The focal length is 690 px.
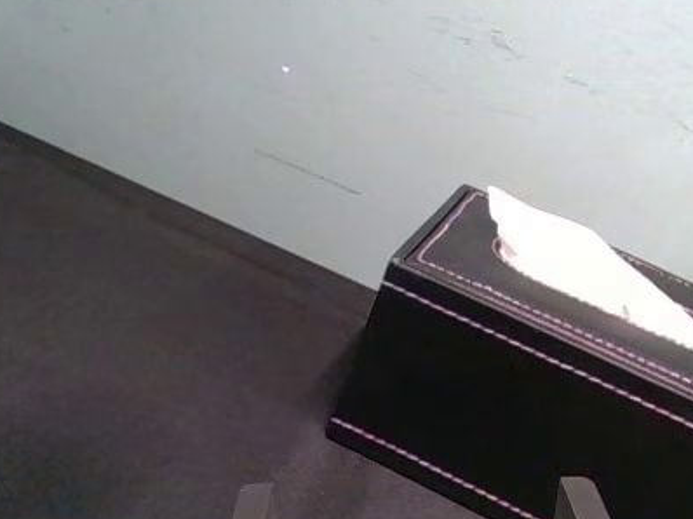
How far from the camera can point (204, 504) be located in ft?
0.84

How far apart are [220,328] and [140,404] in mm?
75

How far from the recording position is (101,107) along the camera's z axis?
2.590 feet

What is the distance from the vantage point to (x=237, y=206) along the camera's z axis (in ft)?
2.50

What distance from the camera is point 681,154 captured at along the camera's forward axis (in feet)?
1.89

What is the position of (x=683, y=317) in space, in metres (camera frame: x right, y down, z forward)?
(0.144, 0.025, 0.285)

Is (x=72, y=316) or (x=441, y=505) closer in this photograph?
(x=441, y=505)

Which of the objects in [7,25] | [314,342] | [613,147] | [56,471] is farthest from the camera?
[7,25]

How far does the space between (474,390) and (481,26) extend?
0.42 meters

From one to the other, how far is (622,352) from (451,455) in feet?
0.27

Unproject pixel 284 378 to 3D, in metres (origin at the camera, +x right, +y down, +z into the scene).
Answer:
(-0.030, 0.059, 0.337)

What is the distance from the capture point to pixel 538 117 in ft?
2.00

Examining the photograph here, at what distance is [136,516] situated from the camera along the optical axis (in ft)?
0.80

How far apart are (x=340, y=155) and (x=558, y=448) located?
47.5cm

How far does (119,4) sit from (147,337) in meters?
0.52

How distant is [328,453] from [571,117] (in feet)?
1.38

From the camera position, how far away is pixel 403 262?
267mm

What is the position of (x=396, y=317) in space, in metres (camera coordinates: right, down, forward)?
(0.020, 0.024, 0.274)

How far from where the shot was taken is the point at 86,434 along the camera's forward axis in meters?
0.27

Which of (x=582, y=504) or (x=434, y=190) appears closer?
(x=582, y=504)

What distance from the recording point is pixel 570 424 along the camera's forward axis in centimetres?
25.9

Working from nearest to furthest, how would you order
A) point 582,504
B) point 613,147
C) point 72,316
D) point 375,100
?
point 582,504 → point 72,316 → point 613,147 → point 375,100

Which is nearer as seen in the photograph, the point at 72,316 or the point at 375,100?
the point at 72,316
